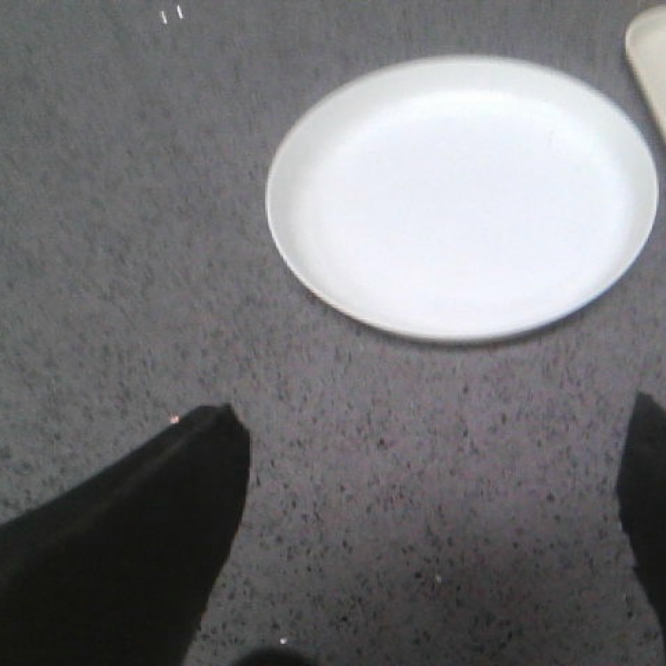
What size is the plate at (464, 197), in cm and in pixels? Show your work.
Actual size ≈ 18.2 cm
Edge pixels: (267, 199), (656, 199)
Apparent size = 656 − 267 = 389 px
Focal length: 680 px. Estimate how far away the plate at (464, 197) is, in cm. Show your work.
Distance from the camera = focal length × actual size ÷ apparent size = 680 × 18.2 ÷ 389 = 31.8 cm
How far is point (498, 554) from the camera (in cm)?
24.3
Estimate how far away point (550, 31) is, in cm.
42.2
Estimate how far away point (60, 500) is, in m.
0.080
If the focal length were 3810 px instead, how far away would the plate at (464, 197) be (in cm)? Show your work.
Distance from the camera = focal length × actual size ÷ apparent size = 3810 × 18.2 ÷ 389 = 178.3 cm
